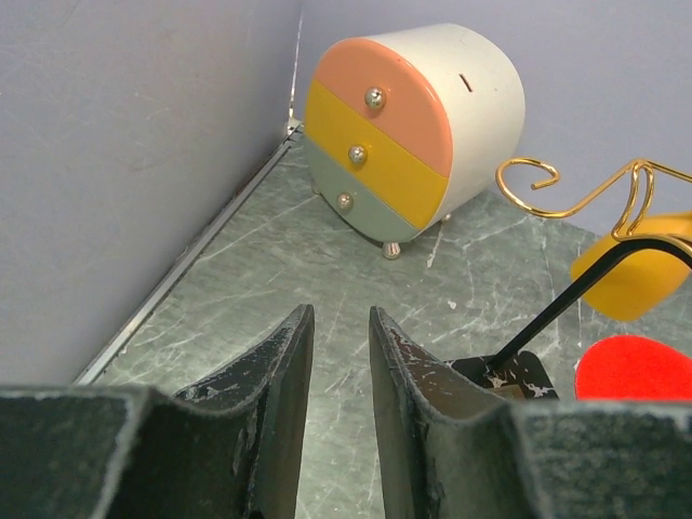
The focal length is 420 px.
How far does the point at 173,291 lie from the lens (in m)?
0.497

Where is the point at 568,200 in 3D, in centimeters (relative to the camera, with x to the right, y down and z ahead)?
(37.1, -10.3, 69.9)

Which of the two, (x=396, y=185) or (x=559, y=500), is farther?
(x=396, y=185)

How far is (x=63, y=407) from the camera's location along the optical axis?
3.5 cm

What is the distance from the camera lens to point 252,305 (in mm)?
505

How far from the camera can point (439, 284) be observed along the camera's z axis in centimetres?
58.0

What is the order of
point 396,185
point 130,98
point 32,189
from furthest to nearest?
point 396,185 → point 130,98 → point 32,189

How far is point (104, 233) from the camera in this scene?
1.290ft

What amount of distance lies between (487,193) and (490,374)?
360 millimetres

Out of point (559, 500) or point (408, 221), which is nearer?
point (559, 500)

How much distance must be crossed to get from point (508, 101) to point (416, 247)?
22.7 centimetres

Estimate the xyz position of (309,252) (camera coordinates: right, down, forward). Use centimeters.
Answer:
(-4.7, -1.3, 57.2)

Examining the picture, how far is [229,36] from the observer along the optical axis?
46.9 cm

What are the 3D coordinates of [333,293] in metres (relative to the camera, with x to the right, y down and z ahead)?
(-0.014, 0.040, 0.538)

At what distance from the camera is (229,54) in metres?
0.482

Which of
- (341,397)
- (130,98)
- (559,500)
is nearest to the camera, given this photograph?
(559,500)

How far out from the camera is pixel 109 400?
3.5 centimetres

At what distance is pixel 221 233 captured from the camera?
22.26 inches

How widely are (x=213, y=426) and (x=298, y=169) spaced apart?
651 mm

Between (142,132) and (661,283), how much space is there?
0.494 m

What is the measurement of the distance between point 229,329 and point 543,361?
0.390 m

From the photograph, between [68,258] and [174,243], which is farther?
[174,243]

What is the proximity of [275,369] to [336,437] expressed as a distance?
1.217 feet
